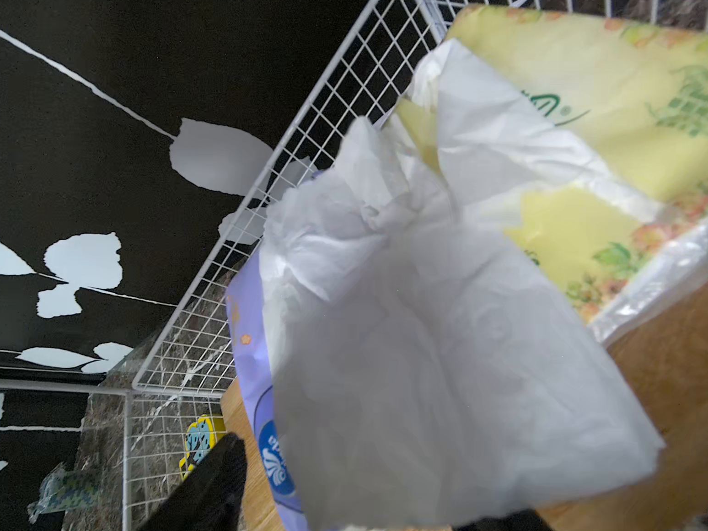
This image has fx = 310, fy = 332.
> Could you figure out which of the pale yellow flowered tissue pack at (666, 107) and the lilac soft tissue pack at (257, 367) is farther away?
The lilac soft tissue pack.
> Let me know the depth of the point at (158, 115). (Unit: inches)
Roughly 9.0 inches.
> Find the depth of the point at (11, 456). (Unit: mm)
Roughly 441 millimeters.
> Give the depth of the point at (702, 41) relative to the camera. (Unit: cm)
Roughly 8.8 centimeters.
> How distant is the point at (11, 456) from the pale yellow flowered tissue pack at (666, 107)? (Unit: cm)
Roughly 77.2 centimeters.
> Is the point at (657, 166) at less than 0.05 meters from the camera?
No.
